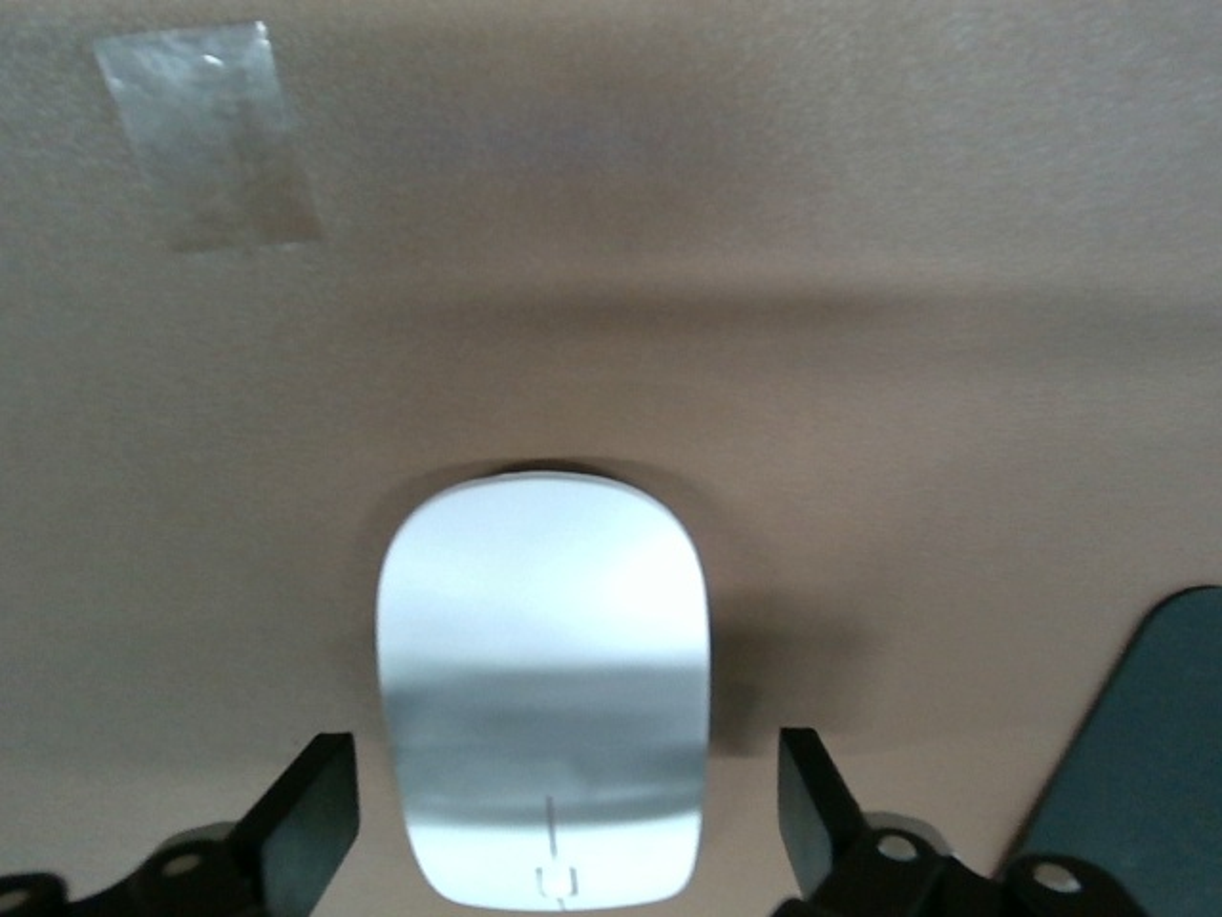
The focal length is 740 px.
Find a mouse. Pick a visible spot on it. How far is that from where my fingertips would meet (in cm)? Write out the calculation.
Where the fingertips would meet: pixel (570, 746), depth: about 16.4 cm
Mouse: pixel (545, 600), depth: about 13.1 cm
Forward = object depth - fingertip depth = 13.1 - 16.4 = -3.3 cm
Right of the fingertips: about -0.2 cm
Down from the fingertips: about -3.9 cm
Total distance = sqrt(forward^2 + right^2 + down^2) = sqrt((-3.3)^2 + (-0.2)^2 + (-3.9)^2) = 5.1 cm
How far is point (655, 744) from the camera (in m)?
0.142
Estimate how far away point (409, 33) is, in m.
0.101
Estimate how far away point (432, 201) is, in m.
0.111
